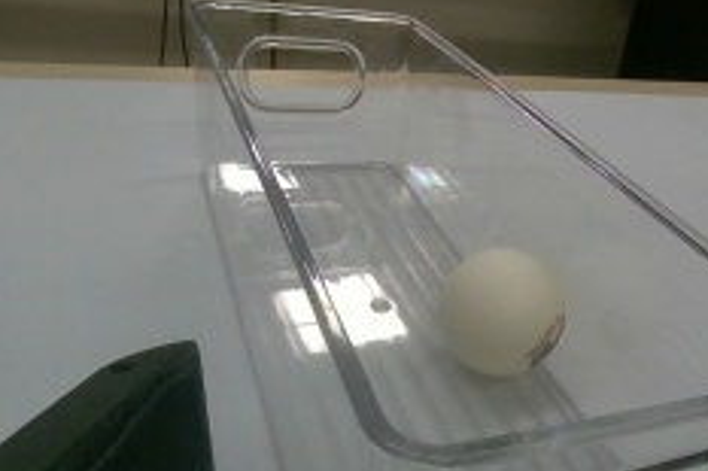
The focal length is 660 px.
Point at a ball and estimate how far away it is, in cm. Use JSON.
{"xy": [502, 314], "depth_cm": 19.6}
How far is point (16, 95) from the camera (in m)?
0.34
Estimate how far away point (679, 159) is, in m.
0.43
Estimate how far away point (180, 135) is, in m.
0.34
